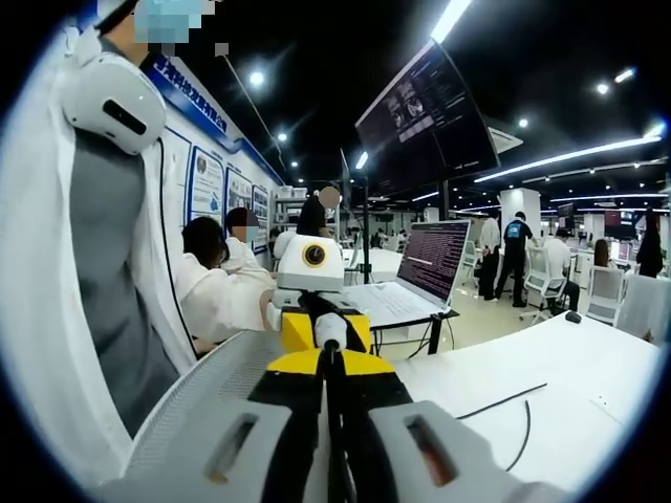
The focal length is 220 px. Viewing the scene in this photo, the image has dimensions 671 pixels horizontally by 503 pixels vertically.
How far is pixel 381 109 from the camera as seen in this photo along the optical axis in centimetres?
66.3

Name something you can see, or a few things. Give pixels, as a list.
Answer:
- cable (328, 397)

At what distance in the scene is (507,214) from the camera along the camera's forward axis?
4575 mm

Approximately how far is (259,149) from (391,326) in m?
3.960

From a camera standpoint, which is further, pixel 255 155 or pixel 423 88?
pixel 255 155

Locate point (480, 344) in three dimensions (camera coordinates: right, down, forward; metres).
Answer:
(0.479, 0.301, 0.569)

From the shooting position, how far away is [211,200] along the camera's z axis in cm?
207.5

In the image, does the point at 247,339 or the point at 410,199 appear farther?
the point at 410,199

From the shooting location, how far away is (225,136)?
2241 mm

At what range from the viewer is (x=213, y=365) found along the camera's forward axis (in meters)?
0.194

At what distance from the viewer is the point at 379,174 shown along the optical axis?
0.877 meters

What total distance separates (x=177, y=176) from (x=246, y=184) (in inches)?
69.95

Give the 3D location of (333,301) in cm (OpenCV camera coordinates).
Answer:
(-0.1, 5.0, 22.7)

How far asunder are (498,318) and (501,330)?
448 mm

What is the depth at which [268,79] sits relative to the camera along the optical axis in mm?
2109

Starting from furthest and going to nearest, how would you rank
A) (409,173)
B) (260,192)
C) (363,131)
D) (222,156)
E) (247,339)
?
(260,192), (222,156), (363,131), (409,173), (247,339)

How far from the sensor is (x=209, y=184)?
2.021 m

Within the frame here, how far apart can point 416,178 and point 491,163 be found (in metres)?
0.300
